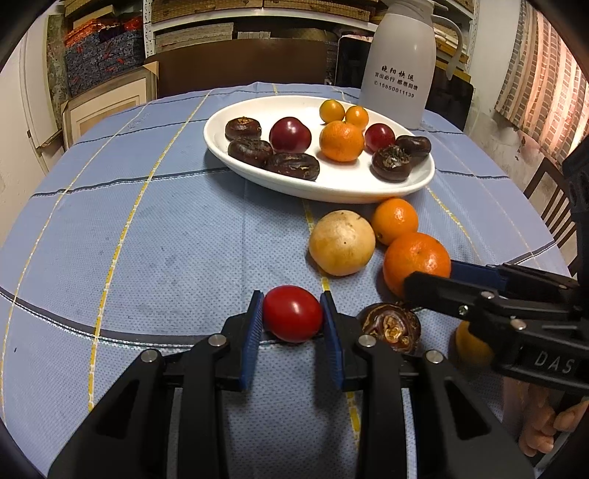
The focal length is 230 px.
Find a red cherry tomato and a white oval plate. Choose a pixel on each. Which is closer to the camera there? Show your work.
Red cherry tomato: at (293, 313), depth ≈ 10.2 cm
White oval plate: at (258, 181), depth ≈ 16.3 cm
Comparison: 10.2 < 16.3
Answer: red cherry tomato
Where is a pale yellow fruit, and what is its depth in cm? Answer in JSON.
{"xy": [341, 242], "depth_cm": 12.8}
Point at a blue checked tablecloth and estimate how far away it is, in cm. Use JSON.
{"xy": [147, 240], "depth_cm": 15.3}
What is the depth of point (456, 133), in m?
0.39
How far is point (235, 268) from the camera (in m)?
0.14
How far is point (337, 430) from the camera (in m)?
0.09
